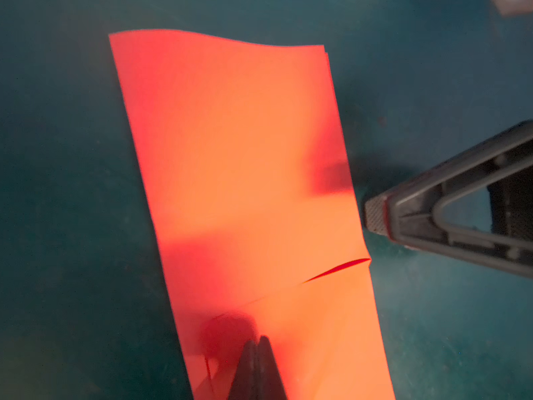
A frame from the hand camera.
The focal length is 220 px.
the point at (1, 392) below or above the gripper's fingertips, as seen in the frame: Below
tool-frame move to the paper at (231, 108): Left 0 in / up 3 in / forward 2 in
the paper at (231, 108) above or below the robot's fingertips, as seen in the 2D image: Above
